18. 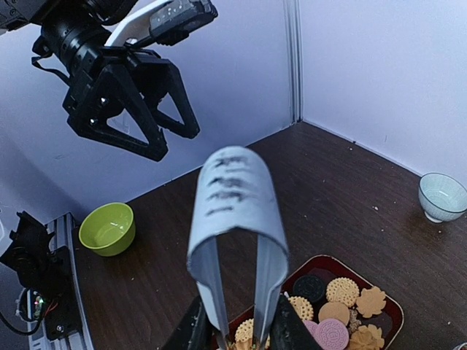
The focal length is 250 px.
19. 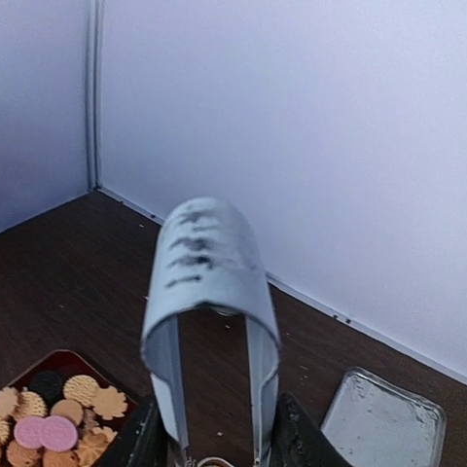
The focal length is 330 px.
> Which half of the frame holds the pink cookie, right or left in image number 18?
right
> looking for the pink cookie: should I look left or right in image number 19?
left
